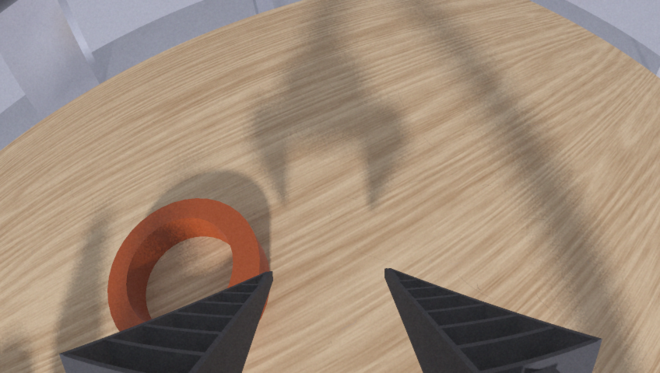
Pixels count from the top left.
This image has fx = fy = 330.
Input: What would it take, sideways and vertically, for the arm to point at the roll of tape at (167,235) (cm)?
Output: left 11.2 cm, then up 0.6 cm
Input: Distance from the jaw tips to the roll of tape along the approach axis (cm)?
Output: approx. 5.4 cm
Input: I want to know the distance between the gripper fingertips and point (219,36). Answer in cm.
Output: approx. 43.1 cm
